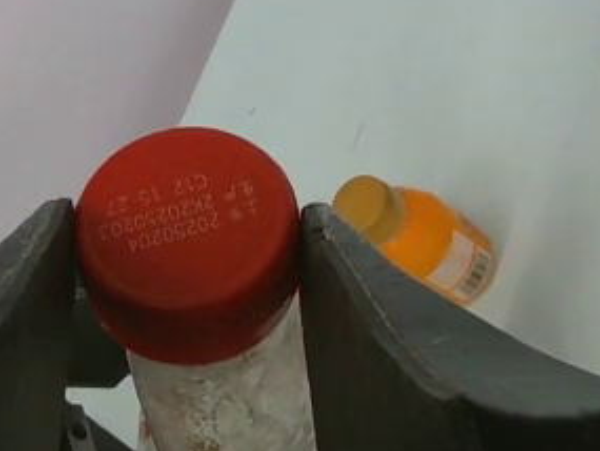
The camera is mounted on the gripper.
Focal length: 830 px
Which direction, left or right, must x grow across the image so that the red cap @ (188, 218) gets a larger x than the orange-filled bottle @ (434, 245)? left
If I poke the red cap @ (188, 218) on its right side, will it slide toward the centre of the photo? no
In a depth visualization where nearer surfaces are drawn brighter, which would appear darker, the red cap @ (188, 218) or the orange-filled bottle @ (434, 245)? the orange-filled bottle
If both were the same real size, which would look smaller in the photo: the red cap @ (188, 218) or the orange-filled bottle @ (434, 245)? the orange-filled bottle
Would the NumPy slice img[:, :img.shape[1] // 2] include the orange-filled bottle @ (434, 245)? no
